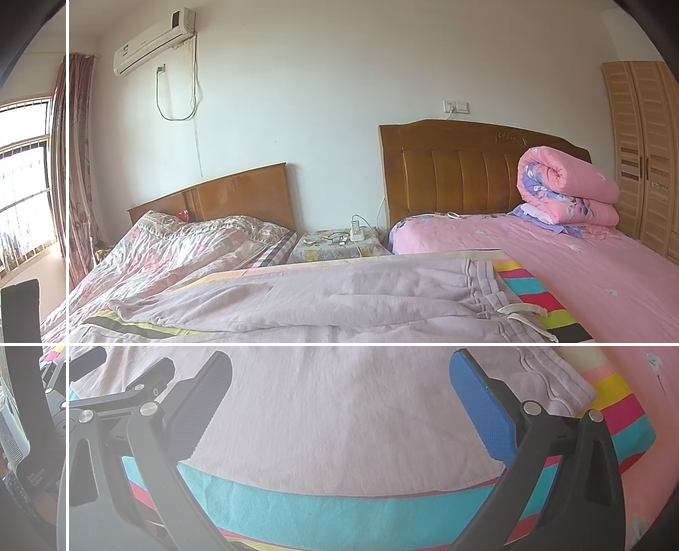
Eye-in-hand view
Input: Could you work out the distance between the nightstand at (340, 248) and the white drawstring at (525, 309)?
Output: 1.12 meters
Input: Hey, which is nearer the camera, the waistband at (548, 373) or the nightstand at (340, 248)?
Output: the waistband
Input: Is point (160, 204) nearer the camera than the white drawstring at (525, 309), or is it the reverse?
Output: the white drawstring at (525, 309)
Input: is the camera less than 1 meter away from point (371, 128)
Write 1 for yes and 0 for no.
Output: 0
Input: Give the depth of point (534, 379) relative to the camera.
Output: 0.23 meters
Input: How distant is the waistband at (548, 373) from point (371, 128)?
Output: 1.64 meters
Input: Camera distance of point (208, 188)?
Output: 1.63 meters
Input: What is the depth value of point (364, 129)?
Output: 1.47 meters
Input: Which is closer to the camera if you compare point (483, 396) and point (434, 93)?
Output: point (483, 396)
